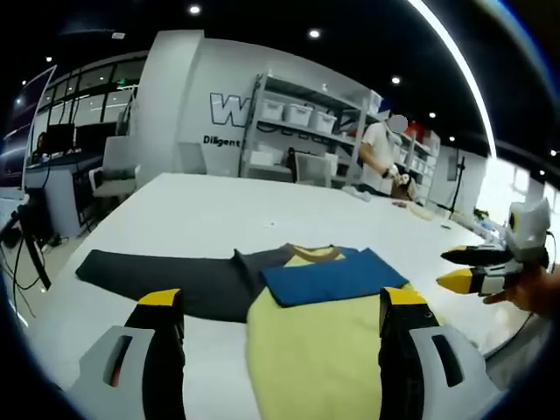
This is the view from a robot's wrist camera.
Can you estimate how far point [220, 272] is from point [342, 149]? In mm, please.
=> That's roughly 3134 millimetres.
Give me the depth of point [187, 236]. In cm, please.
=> Maybe 36.0 centimetres.
